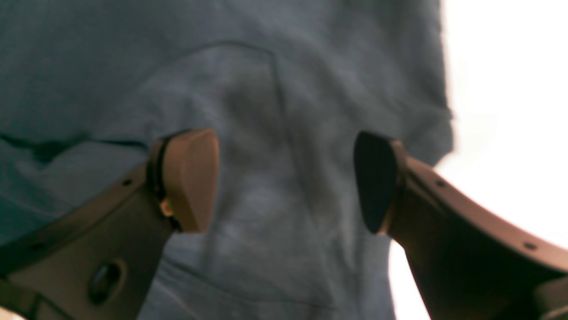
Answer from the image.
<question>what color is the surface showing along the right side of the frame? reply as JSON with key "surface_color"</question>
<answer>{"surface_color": "white"}</answer>
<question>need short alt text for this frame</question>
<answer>Two dark gripper fingers over a rumpled blue-grey cloth on a white surface.</answer>
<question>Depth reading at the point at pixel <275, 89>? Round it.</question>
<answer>approximately 19 centimeters</answer>
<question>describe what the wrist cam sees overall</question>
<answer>A dark blue-grey piece of fabric with visible creases and folds covers most of the view, lying on a bright white surface. Two dark gripper fingers reach in from the lower left and lower right, with a gap between their tips. The image is a bit blurry.</answer>
